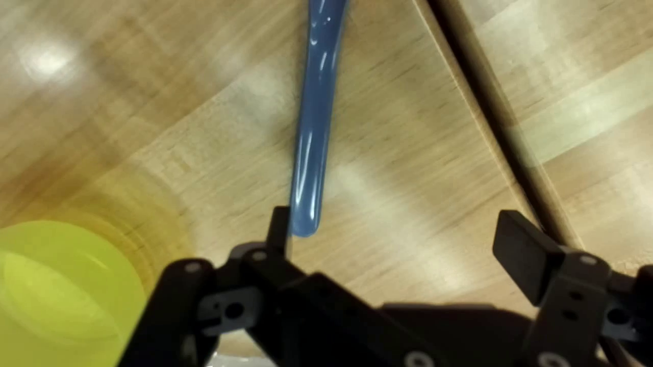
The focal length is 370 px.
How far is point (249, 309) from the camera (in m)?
0.116
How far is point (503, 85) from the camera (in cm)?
18.2
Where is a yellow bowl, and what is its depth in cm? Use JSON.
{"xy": [69, 315], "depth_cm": 23.0}
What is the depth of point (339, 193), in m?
0.206
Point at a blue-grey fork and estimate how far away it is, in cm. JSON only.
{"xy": [302, 197], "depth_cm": 19.8}
